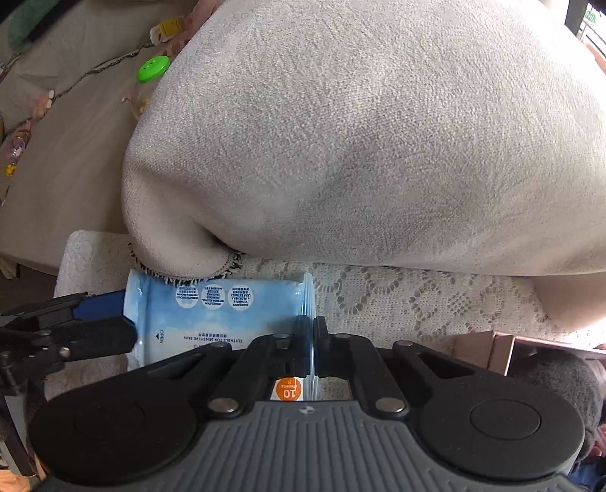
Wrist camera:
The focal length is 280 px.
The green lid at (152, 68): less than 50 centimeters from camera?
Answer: Yes.
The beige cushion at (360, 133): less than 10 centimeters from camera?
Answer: Yes.
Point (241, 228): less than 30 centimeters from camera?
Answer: Yes.
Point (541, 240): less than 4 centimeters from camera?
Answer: No.
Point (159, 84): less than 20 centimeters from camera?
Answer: Yes.
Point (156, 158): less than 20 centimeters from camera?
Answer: Yes.
